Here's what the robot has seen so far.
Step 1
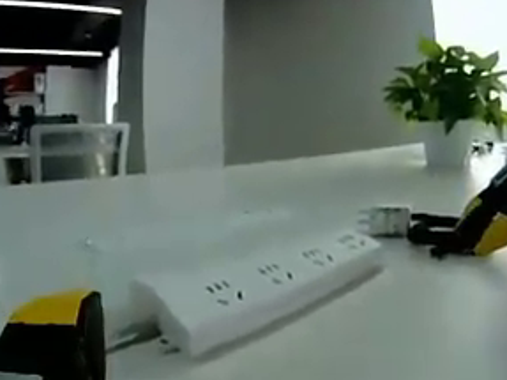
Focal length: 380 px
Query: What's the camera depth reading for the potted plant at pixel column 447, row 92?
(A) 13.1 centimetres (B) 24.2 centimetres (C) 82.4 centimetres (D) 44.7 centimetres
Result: (C) 82.4 centimetres
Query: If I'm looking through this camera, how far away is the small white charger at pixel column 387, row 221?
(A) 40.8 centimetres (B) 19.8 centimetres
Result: (A) 40.8 centimetres
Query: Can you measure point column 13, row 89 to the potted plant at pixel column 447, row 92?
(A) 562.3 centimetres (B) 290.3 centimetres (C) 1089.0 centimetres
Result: (A) 562.3 centimetres
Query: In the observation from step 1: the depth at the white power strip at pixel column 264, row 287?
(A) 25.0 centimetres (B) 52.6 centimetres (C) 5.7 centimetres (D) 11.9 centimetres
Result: (A) 25.0 centimetres
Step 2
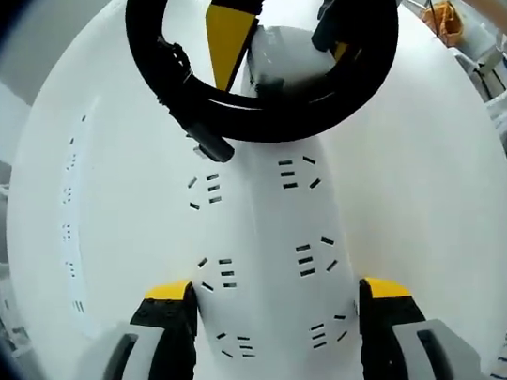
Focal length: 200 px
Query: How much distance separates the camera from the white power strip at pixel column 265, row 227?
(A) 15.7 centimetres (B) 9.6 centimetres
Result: (B) 9.6 centimetres
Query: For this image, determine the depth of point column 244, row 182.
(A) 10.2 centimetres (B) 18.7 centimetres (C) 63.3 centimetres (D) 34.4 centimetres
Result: (A) 10.2 centimetres
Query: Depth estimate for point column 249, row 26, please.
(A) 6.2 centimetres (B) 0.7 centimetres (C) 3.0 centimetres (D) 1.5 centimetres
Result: (A) 6.2 centimetres
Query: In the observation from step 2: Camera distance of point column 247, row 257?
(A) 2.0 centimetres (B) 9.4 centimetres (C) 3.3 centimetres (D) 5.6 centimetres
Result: (B) 9.4 centimetres
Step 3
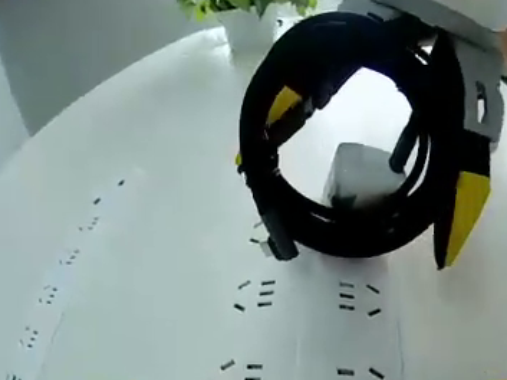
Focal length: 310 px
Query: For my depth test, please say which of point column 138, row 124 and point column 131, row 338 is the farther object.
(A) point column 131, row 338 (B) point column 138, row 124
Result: (B) point column 138, row 124
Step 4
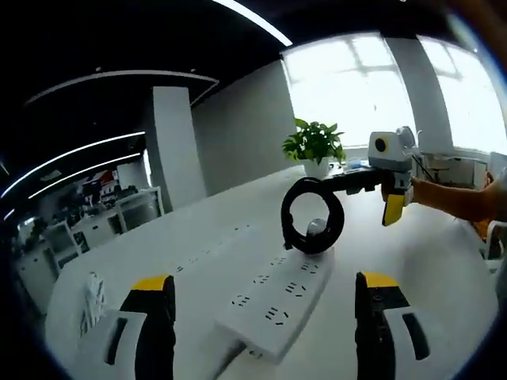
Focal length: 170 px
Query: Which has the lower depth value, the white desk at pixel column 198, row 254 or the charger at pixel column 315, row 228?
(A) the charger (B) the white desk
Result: (A) the charger
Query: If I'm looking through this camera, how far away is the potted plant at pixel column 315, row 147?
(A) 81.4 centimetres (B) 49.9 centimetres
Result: (A) 81.4 centimetres
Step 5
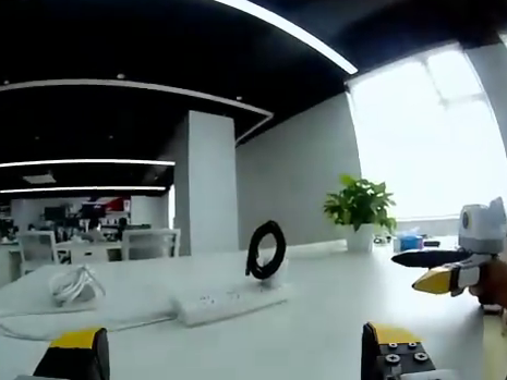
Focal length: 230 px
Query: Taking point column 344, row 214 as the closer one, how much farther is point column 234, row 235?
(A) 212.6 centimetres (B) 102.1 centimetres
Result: (A) 212.6 centimetres
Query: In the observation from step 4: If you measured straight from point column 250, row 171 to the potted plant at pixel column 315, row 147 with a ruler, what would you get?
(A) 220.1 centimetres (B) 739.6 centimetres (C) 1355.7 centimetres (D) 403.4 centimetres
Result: (A) 220.1 centimetres
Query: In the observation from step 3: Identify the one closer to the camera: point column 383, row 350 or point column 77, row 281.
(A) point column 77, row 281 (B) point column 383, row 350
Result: (B) point column 383, row 350
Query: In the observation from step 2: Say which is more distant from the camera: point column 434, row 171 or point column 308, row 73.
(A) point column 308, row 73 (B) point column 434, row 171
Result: (B) point column 434, row 171
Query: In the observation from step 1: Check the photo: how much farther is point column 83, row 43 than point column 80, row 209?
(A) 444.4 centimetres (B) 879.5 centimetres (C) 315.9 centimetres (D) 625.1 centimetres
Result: (A) 444.4 centimetres
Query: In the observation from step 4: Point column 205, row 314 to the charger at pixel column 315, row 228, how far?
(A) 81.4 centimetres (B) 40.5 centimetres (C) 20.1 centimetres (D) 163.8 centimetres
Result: (C) 20.1 centimetres
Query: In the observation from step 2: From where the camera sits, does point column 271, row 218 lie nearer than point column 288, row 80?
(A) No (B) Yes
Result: (A) No
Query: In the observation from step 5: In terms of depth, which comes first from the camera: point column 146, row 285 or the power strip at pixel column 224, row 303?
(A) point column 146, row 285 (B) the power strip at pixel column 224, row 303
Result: (B) the power strip at pixel column 224, row 303
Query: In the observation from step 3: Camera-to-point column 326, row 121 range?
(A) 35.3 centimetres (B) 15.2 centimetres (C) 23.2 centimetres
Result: (A) 35.3 centimetres
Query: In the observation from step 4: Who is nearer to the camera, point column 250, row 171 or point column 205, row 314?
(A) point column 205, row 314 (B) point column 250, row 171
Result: (A) point column 205, row 314
